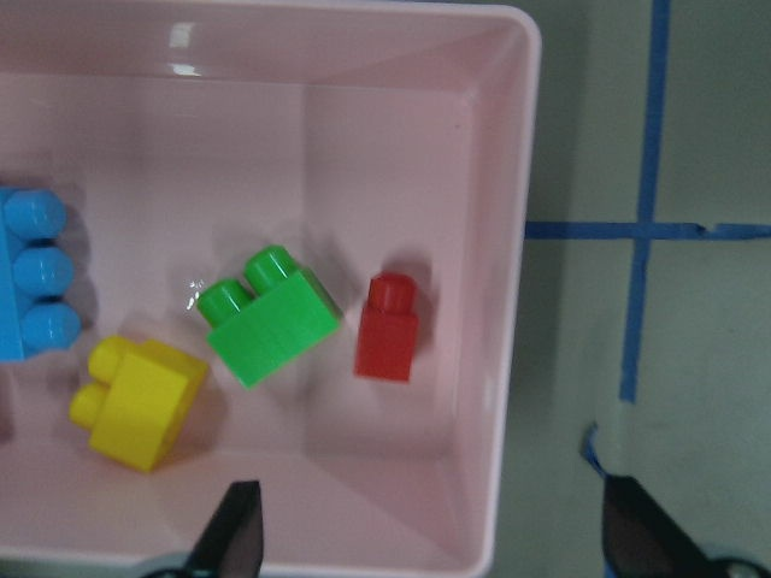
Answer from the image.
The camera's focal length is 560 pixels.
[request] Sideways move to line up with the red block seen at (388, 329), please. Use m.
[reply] About 0.012m to the left.
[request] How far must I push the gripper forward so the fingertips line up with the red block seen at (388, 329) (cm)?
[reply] That'd be 14.8cm.
